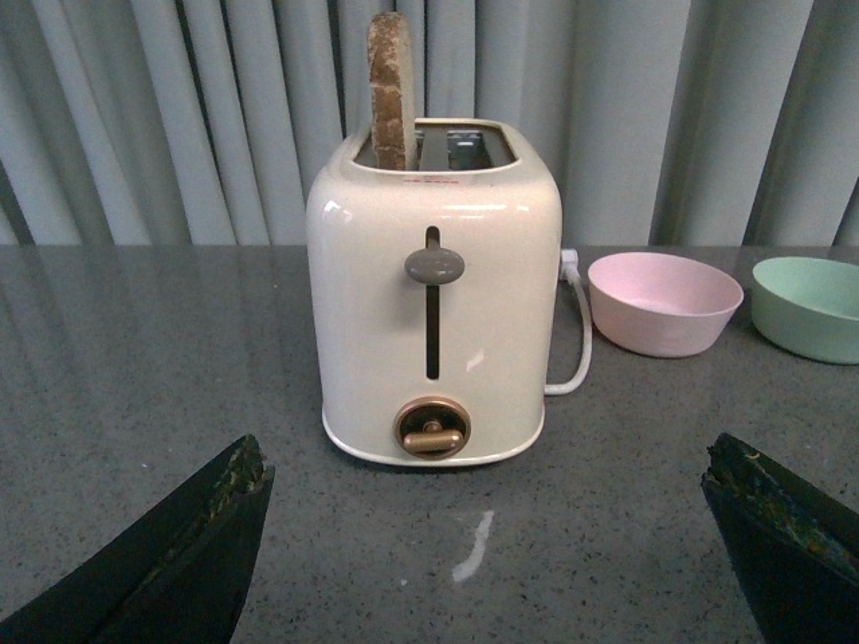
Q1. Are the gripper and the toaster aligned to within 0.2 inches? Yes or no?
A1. No

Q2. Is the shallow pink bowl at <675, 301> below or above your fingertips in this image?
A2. Above

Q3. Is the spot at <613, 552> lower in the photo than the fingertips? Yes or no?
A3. Yes

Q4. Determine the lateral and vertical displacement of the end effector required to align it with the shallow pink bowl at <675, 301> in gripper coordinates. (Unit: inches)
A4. 8.4 right / 5.8 down

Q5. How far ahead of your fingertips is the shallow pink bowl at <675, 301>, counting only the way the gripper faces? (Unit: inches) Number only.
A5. 13.7

